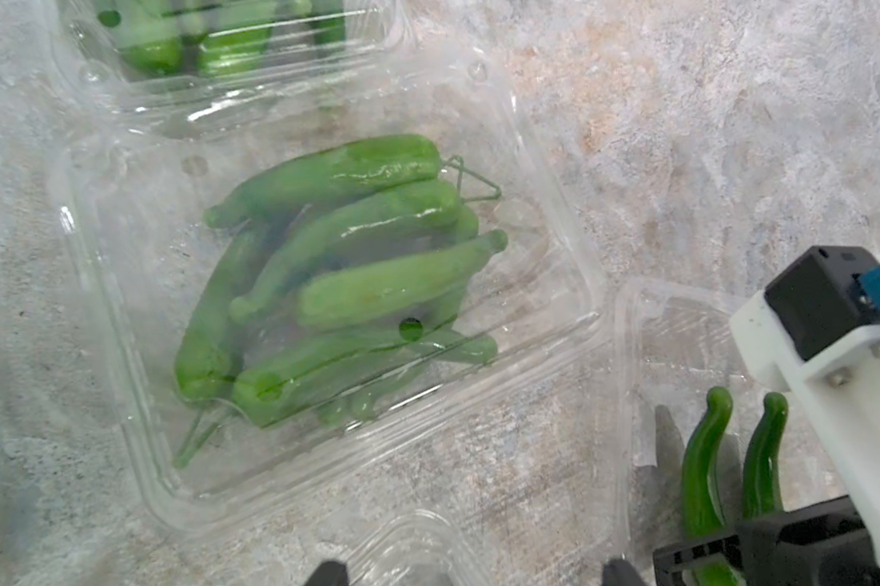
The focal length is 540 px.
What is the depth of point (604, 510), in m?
0.243
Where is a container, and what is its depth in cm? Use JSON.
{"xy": [139, 181], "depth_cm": 23.0}
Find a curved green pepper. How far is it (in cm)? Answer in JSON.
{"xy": [347, 172], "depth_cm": 21.5}
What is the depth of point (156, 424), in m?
0.206
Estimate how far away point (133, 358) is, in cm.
21.0
